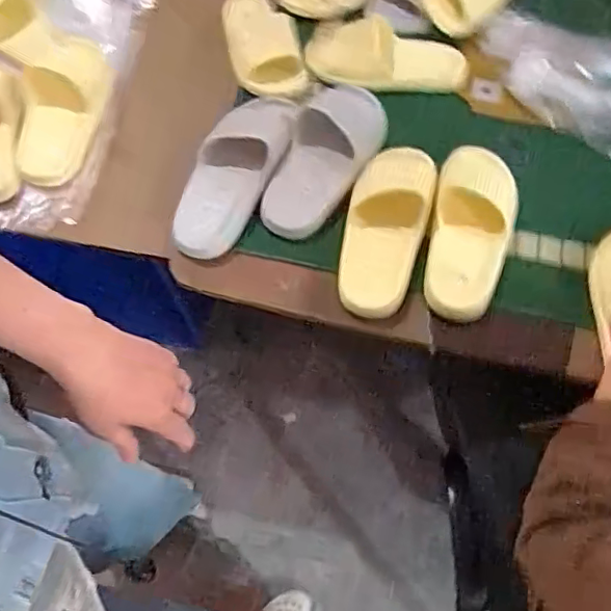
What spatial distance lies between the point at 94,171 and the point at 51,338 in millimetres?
482

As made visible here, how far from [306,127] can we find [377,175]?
0.130 m

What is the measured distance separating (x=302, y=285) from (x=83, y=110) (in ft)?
1.371

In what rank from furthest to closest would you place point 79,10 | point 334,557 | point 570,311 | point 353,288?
point 334,557 → point 79,10 → point 353,288 → point 570,311

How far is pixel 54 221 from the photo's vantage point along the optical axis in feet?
2.803

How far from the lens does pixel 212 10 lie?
1.129m

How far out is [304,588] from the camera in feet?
4.045

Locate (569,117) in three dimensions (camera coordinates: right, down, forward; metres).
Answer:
(0.398, -0.280, 0.851)

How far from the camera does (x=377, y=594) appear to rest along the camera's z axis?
1194 mm

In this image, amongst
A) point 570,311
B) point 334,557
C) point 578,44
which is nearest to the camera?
point 570,311

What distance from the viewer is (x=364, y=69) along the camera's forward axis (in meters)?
0.910

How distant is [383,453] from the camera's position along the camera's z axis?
4.313 ft

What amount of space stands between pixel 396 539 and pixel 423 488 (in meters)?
0.119

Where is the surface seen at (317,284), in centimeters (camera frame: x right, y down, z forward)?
(2.0, -2.8, 76.7)

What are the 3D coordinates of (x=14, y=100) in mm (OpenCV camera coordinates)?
(-412, -295, 889)

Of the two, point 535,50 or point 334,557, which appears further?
point 334,557

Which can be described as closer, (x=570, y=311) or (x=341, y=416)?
(x=570, y=311)

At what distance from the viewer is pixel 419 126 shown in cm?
96.5

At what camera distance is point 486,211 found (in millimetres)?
750

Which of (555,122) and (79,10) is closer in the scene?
(555,122)

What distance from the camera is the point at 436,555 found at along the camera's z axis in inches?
46.90

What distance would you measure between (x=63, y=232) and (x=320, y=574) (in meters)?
0.852

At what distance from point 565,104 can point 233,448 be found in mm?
993
